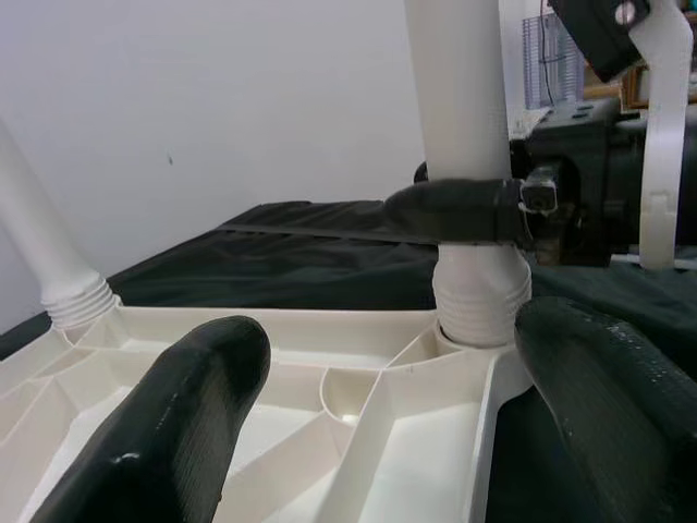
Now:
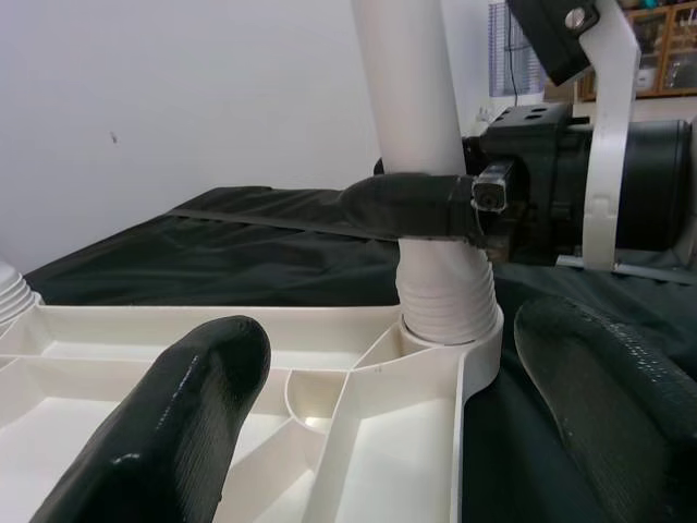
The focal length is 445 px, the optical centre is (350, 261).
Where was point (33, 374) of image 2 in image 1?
[107, 364]
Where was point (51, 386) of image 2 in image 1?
[122, 375]
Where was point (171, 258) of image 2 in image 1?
[221, 267]
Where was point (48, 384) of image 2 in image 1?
[119, 373]
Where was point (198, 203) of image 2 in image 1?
[244, 218]
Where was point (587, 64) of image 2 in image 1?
moved
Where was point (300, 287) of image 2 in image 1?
[337, 289]
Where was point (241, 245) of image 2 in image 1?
[283, 254]
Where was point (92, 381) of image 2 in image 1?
hidden
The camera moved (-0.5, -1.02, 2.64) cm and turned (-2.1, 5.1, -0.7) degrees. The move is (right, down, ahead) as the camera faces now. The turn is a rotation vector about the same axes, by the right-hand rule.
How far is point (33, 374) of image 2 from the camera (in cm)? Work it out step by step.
Same point in image 1: (107, 364)
Lens distortion: small
Without the rotation = (107, 364) rotated by (2.1, -5.1, 0.7) degrees = (54, 349)
Parallax in y = 349 − 374 = -25 px
Pixels from centre = 349 − 261 = 88 px
Depth = (focal length × move down − pixels from centre × move ahead) ÷ parallax = (445 × (-1.02) − 88 × 2.64) ÷ (-25) = (-453.9 − 232.32) ÷ (-25) = -686.22 ÷ (-25) = 27.4 cm
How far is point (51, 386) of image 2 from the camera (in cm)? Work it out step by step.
Same point in image 1: (122, 375)
Lens distortion: small
Without the rotation = (122, 375) rotated by (2.1, -5.1, 0.7) degrees = (70, 360)
Parallax in y = 360 − 386 = -26 px
Pixels from centre = 360 − 261 = 99 px
Depth = (focal length × move down − pixels from centre × move ahead) ÷ parallax = (445 × (-1.02) − 99 × 2.64) ÷ (-26) = (-453.9 − 261.36) ÷ (-26) = -715.26 ÷ (-26) = 27.5 cm
